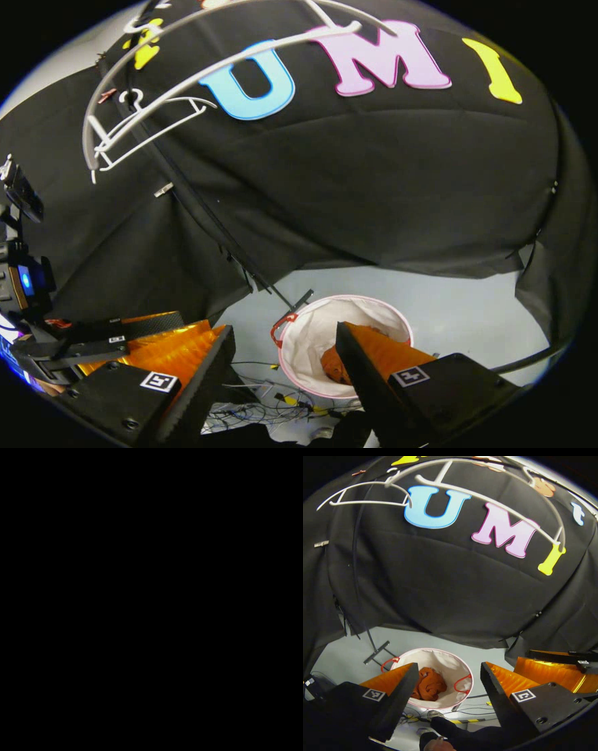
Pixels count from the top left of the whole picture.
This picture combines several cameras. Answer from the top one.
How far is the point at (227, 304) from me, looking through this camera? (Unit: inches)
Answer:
52.6 in
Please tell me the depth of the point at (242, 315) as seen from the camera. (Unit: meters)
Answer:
1.214 m
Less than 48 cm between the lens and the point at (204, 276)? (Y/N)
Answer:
N
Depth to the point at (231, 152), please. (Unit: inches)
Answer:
30.0 in
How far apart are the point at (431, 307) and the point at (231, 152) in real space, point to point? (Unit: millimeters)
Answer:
1153 mm
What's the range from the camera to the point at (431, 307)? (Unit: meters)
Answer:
0.792 m
